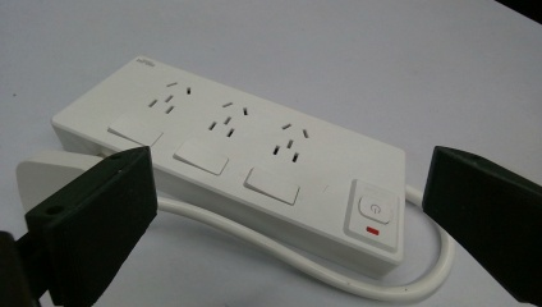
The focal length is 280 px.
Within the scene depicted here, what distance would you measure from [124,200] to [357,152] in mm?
145

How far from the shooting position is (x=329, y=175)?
16.5cm

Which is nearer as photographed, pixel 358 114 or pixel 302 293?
pixel 302 293

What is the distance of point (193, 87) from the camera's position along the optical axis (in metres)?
0.197

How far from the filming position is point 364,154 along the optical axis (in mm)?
181

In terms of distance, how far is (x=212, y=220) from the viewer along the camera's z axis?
0.143 m

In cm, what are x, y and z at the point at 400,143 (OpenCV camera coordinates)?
(10.9, -0.8, 23.0)

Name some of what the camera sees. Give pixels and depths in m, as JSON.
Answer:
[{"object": "white plug", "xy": [44, 173], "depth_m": 0.128}, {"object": "power strip", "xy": [256, 159], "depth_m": 0.165}]

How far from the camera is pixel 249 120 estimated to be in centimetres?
18.4

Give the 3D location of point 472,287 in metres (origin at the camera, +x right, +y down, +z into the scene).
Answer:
(0.118, 0.078, 0.159)

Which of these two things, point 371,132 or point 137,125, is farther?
point 371,132

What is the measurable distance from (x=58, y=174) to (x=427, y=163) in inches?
9.53

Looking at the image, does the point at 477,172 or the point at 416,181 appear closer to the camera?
the point at 477,172

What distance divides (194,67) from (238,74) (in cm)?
4.0

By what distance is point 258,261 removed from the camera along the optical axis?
15.0cm

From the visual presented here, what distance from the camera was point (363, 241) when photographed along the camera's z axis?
141 mm

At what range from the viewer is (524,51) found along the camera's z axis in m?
0.401

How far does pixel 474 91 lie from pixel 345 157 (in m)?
0.227
